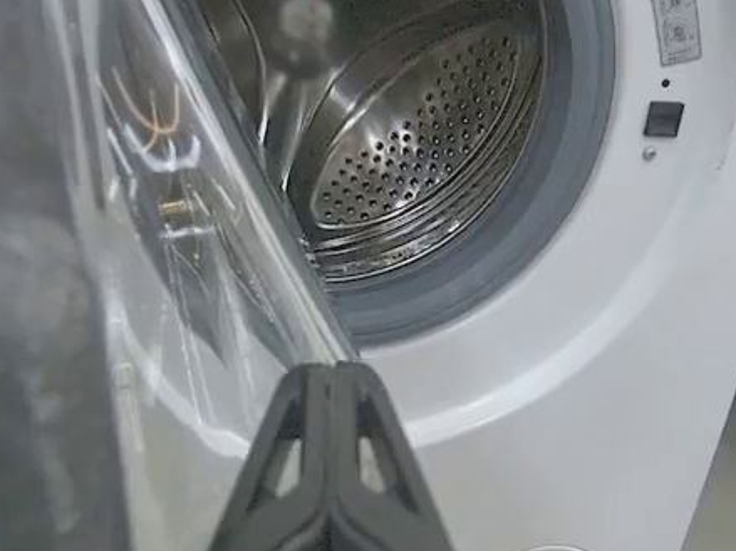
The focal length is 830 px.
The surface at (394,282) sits 57.6 centimetres from the camera.
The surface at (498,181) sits 56.7 centimetres from the camera.
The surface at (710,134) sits 53.0 centimetres from the camera.
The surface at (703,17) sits 50.3 centimetres from the camera.
